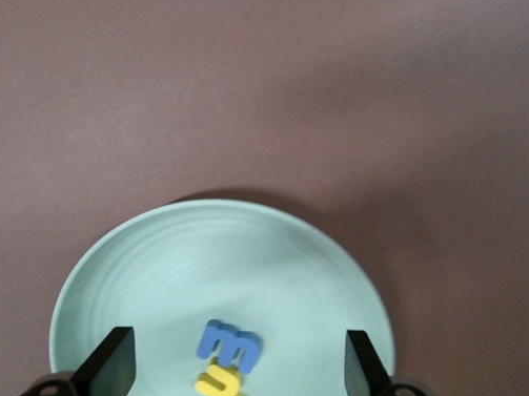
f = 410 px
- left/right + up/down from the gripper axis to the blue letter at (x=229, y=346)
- Go 12 mm to the left and 34 mm down.
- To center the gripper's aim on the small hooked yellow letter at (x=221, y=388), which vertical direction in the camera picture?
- Down, in its own frame.
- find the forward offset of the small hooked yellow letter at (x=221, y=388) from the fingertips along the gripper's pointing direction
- Estimated 86 mm.
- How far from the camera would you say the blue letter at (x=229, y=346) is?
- Roughly 249 mm from the viewpoint.
